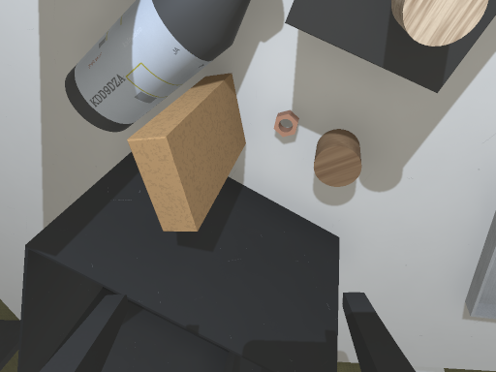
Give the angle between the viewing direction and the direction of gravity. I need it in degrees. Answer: around 36 degrees
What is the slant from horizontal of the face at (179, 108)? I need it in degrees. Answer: around 90 degrees
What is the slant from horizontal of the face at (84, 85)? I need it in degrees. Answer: around 20 degrees
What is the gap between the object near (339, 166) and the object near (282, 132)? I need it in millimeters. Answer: around 22 millimetres
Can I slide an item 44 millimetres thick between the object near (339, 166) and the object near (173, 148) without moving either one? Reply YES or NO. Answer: YES
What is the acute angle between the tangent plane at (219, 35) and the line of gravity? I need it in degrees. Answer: around 35 degrees
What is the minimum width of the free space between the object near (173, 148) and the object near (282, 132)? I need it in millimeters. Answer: around 31 millimetres
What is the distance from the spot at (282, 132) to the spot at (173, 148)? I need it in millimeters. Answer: around 132 millimetres
